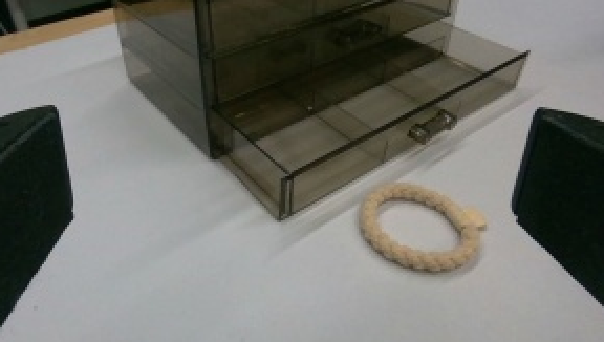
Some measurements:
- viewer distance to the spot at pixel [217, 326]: 20 cm.
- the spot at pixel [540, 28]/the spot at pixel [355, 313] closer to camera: The spot at pixel [355, 313].
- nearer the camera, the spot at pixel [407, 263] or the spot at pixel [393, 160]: The spot at pixel [407, 263].
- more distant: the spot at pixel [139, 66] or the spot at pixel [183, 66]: The spot at pixel [139, 66].
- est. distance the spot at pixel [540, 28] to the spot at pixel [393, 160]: 27 cm.
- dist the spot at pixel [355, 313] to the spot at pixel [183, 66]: 16 cm.
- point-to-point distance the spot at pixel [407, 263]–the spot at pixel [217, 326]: 9 cm.
